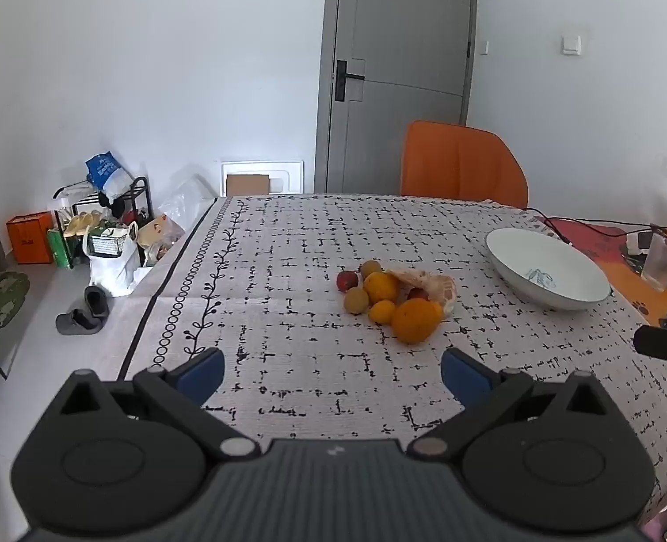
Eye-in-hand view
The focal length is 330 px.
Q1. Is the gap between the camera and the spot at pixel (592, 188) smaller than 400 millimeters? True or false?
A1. False.

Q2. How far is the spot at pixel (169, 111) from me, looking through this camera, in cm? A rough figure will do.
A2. It's roughly 151 centimeters from the lens.

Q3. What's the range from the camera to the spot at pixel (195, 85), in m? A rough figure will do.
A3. Roughly 1.47 meters from the viewpoint.

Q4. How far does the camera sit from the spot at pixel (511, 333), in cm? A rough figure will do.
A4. Close to 31 centimeters.

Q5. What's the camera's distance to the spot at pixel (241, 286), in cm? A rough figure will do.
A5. I'd say 36 centimeters.

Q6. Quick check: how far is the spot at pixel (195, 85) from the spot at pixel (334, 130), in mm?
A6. I get 826 millimeters.

